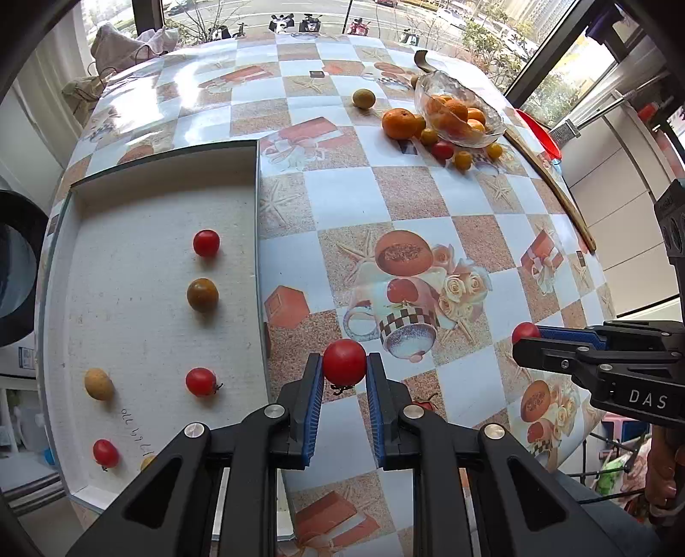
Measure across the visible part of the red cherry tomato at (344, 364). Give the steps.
Real size ~ 2.2 cm
Edges: (333, 342), (354, 385)
Apparent size = sqrt((354 - 333)**2 + (385 - 342)**2) = 48 px
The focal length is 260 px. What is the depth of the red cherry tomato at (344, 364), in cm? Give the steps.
Depth = focal length * real size / apparent size = 260 * 2.2 / 48 = 11.9 cm
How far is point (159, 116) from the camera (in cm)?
21.1
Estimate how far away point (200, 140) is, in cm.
21.0
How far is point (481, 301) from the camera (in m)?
0.22
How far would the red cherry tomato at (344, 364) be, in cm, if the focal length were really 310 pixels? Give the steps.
Depth = focal length * real size / apparent size = 310 * 2.2 / 48 = 14.2 cm
